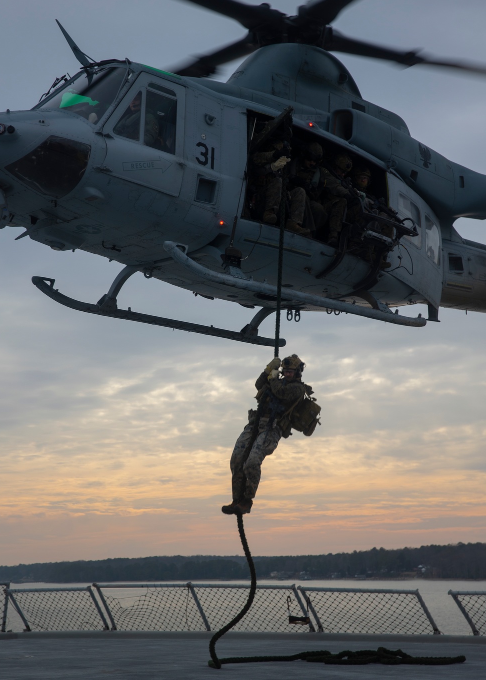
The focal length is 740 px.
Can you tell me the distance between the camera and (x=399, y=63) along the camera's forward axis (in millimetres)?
14031

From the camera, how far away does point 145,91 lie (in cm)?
1060

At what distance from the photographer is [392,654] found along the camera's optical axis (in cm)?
863

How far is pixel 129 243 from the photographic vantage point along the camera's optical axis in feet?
36.9

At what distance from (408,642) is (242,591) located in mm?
3076

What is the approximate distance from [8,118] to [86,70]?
5.86ft

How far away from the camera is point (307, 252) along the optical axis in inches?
480

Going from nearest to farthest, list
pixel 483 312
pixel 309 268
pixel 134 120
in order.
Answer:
pixel 134 120 < pixel 309 268 < pixel 483 312

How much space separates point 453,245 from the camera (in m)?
16.0

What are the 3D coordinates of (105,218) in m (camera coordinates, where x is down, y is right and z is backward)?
(-1.75, -1.96, -10.52)

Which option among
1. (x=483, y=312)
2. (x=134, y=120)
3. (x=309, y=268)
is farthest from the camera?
(x=483, y=312)

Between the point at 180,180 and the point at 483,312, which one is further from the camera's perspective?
the point at 483,312

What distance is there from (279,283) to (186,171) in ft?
10.4

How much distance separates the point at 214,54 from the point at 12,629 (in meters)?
11.7

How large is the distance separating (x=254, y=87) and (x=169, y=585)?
8.81 m

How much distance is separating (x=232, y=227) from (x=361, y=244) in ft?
8.51

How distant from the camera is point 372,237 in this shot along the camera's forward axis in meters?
12.6

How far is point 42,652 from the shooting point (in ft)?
31.5

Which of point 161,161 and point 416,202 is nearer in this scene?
point 161,161

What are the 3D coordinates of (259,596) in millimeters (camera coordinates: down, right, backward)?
(4296, 272, -12326)

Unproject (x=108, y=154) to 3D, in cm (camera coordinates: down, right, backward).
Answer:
(-256, -185, -1015)

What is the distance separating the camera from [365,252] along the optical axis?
12933 mm
